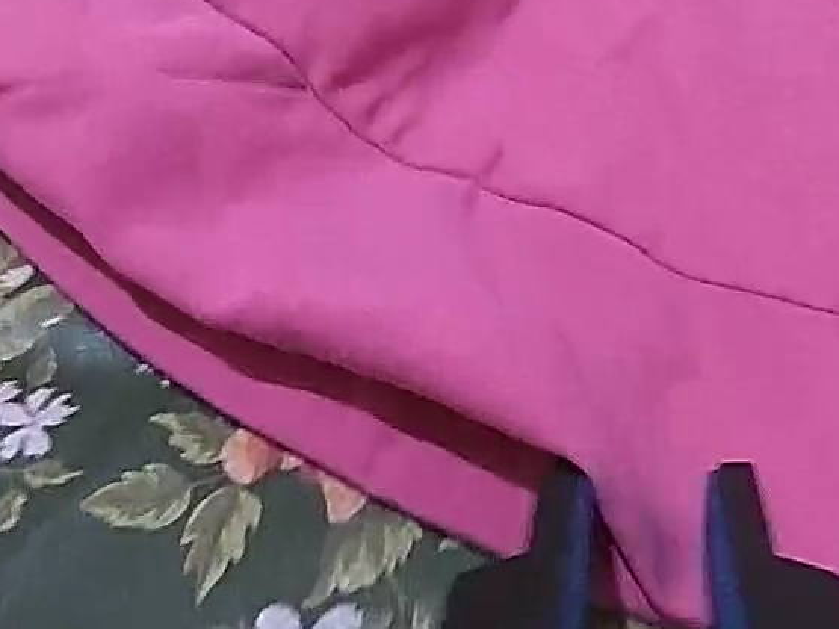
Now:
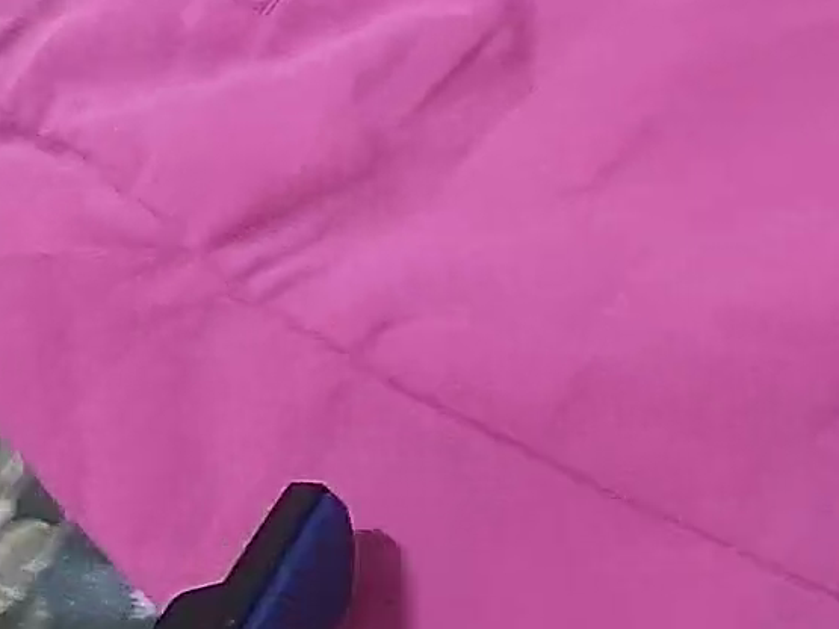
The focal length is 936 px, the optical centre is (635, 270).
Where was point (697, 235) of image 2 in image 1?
[657, 111]
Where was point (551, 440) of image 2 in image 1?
[524, 246]
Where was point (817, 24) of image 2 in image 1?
out of view
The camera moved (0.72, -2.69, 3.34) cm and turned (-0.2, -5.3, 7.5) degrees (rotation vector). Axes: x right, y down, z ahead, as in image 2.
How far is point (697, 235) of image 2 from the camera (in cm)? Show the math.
Same point in image 1: (657, 111)
Lens distortion: small
Without the rotation = (657, 111) rotated by (0.2, 5.3, -7.5) degrees = (722, 100)
Shift in y = 100 - 235 = -135 px
Pixels from centre = 100 - 270 = -170 px
Depth = (focal length * move down - pixels from centre * move ahead) / shift = (936 * (-2.69) - (-170) * 3.34) / (-135) = (-2517.84 - (-567.8)) / (-135) = -1950.04 / (-135) = 14.4 cm
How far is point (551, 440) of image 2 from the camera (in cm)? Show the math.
Same point in image 1: (524, 246)
Lens distortion: small
Without the rotation = (524, 246) rotated by (0.2, 5.3, -7.5) degrees = (608, 252)
Shift in y = 252 - 440 = -188 px
Pixels from centre = 252 - 270 = -18 px
Depth = (focal length * move down - pixels from centre * move ahead) / shift = (936 * (-2.69) - (-18) * 3.34) / (-188) = (-2517.84 - (-60.12)) / (-188) = -2457.72 / (-188) = 13.1 cm
